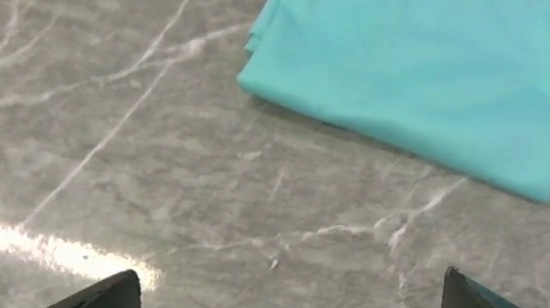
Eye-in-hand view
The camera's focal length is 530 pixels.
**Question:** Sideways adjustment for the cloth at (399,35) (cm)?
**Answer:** 7.4 centimetres right

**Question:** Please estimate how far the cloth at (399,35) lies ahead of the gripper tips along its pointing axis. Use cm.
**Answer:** 28.6 centimetres

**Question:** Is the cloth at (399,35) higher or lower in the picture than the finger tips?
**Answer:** higher

